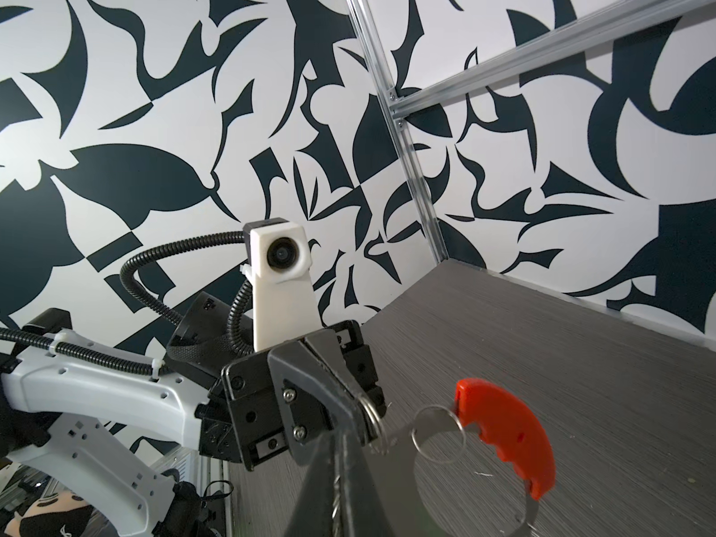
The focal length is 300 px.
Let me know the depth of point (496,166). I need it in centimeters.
62.3

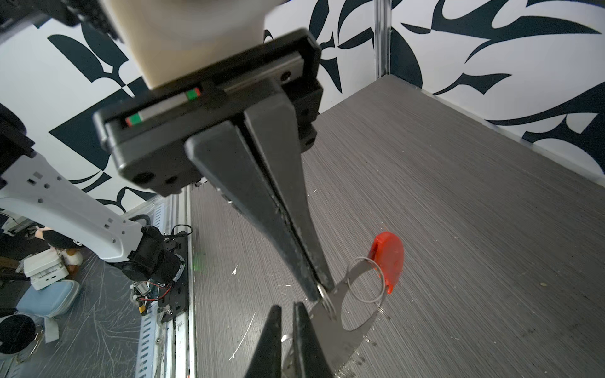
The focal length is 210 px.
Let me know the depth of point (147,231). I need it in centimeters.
42.4

